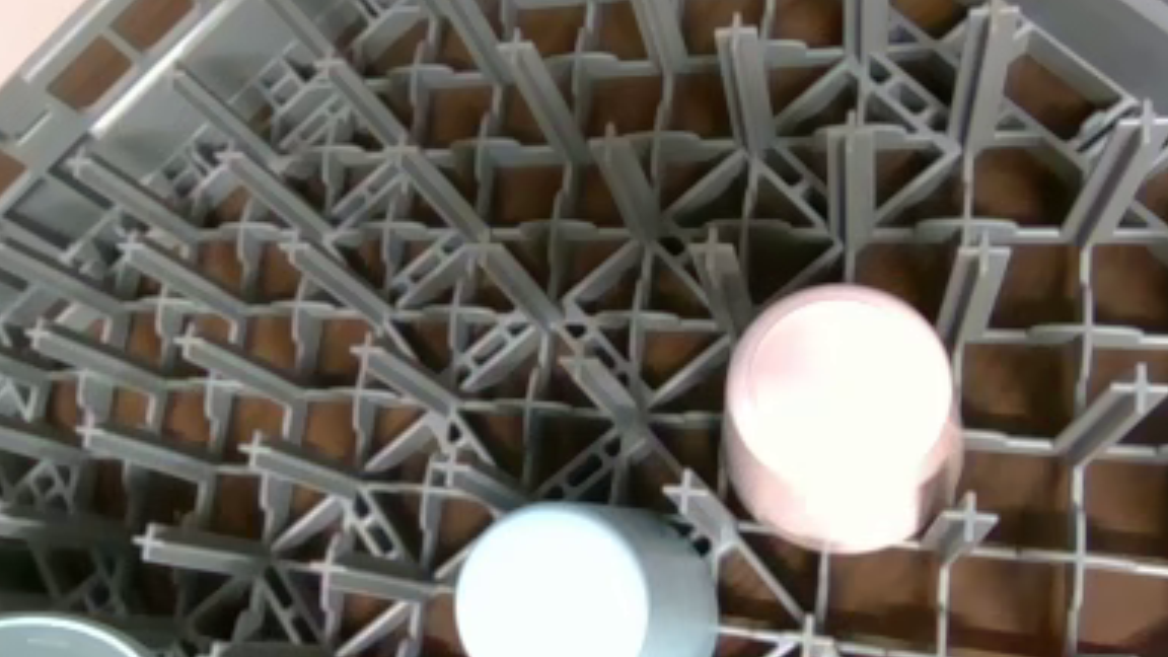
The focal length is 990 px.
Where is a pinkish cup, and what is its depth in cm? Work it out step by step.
Position in the image: (841, 412)
Edge pixels: (725, 419), (956, 419)
Size in pixels = 956 - 725 = 231 px
Real size ≈ 5.8 cm
Depth = focal length · real size / size in pixels = 990 · 5.8 / 231 = 24.9 cm
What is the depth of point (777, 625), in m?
0.34
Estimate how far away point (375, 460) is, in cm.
41.1
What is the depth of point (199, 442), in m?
0.44
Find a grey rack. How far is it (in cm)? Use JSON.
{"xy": [399, 287], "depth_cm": 42.6}
